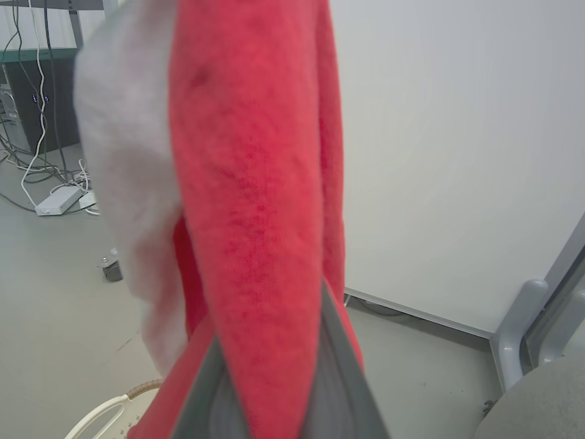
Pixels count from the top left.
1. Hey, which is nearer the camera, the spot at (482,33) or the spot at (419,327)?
The spot at (482,33)
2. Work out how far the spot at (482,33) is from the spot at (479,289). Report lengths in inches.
18.5in
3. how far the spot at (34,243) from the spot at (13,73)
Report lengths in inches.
34.2in
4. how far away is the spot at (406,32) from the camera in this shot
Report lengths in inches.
18.4in
